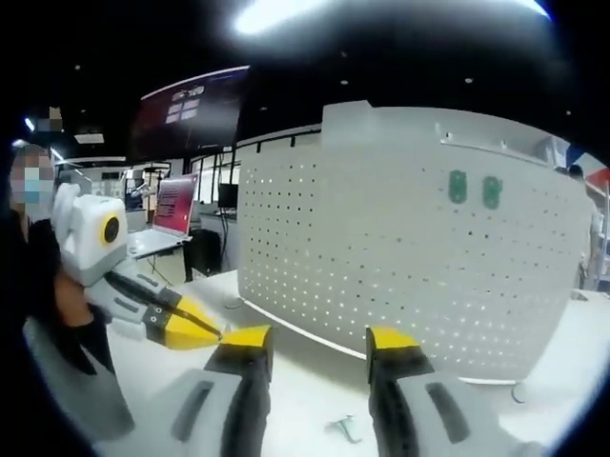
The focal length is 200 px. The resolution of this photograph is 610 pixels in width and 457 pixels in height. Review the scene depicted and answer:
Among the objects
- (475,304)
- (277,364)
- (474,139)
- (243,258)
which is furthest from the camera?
(474,139)

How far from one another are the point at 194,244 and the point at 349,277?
2744 millimetres

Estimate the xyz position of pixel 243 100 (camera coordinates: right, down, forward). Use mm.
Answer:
(-245, -448, 536)

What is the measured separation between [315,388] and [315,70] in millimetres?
2973

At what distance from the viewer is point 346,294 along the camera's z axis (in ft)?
1.066

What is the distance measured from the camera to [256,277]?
44.4 cm

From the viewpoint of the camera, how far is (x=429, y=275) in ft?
0.820

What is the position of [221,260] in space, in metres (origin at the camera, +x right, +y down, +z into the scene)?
(-1.223, 0.348, 2.379)

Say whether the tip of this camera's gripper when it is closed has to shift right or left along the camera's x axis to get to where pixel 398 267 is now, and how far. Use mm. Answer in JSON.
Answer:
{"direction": "right", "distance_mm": 109}

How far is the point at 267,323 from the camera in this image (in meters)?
0.409

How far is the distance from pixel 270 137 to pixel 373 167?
14.582ft

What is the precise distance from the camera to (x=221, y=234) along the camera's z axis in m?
2.387

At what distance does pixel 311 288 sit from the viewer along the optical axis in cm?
36.3

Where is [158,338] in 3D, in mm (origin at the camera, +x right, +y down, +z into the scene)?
(-125, 83, 106)

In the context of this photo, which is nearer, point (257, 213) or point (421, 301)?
point (421, 301)

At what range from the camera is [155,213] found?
719 millimetres

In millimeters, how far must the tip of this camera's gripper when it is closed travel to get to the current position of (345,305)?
215

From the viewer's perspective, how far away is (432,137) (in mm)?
2158

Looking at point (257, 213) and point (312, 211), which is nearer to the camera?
point (312, 211)

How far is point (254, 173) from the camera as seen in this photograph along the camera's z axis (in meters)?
0.416

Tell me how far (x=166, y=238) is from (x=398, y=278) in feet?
2.501

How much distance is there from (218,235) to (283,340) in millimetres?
2361

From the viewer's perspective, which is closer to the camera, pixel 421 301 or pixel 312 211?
pixel 421 301

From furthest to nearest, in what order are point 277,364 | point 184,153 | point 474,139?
point 474,139
point 184,153
point 277,364

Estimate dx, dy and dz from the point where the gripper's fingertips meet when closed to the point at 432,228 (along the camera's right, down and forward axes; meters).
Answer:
(0.147, -0.063, 0.116)

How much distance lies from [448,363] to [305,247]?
1.099 feet

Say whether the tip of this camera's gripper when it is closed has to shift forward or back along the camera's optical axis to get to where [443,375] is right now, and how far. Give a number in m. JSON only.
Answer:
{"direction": "back", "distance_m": 0.080}
